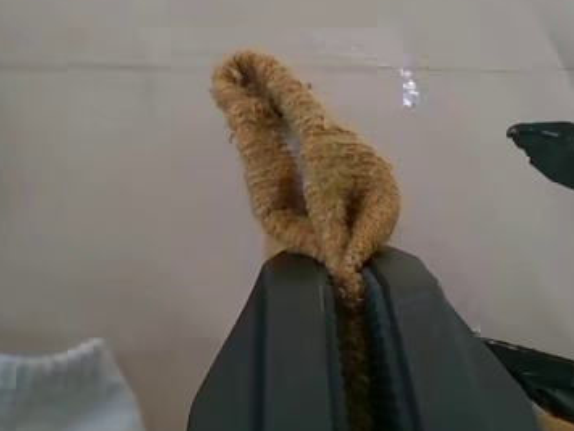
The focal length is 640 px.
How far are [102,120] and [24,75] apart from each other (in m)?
0.032

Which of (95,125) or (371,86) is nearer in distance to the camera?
(95,125)

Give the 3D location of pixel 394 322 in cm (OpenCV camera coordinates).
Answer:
(1.2, 1.2, 7.2)

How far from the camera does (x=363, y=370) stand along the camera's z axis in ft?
0.256

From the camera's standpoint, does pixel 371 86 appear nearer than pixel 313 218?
No

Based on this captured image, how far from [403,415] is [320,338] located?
0.012 meters

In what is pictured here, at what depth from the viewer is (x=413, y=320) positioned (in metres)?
0.072

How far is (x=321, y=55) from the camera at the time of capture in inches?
12.95

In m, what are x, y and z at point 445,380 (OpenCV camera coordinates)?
(0.016, 0.017, 0.065)

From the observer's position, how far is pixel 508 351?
0.695 feet

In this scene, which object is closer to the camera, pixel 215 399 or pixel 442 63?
pixel 215 399

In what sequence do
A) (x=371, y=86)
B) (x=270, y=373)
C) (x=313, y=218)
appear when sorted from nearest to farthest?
(x=270, y=373)
(x=313, y=218)
(x=371, y=86)

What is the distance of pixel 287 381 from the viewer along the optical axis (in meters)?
0.065

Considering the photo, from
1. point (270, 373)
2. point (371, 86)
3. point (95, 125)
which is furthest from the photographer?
point (371, 86)

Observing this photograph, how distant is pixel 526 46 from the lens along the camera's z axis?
0.461 m

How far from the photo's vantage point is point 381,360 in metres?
0.071

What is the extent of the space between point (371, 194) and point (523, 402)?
40 mm

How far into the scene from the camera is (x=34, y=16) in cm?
24.3

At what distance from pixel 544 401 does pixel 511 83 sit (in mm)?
268

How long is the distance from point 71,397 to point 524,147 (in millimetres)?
185

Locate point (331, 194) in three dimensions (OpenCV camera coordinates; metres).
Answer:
(0.006, -0.003, 0.093)

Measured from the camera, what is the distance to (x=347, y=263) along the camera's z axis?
0.086m

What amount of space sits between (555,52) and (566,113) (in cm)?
6.6
